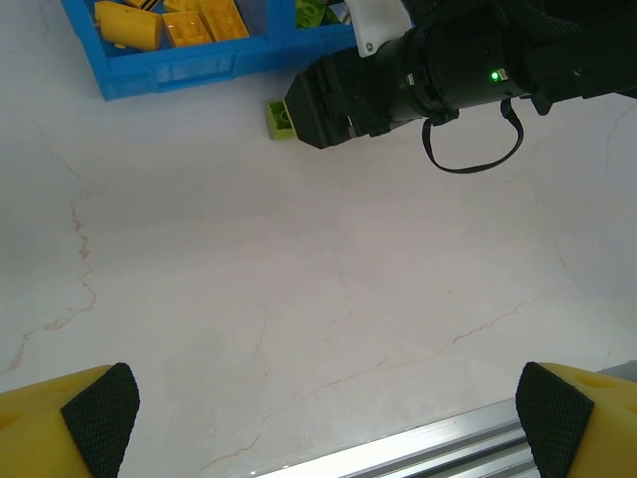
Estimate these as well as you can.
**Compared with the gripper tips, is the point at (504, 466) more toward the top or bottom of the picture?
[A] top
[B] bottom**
[B] bottom

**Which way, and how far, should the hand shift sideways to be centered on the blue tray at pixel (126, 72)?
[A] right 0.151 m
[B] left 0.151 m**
[B] left 0.151 m

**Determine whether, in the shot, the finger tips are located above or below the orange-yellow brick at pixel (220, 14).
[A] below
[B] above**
[A] below

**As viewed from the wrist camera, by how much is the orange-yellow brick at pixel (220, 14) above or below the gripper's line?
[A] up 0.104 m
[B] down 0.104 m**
[A] up 0.104 m

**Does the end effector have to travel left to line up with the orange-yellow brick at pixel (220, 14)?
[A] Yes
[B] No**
[A] Yes

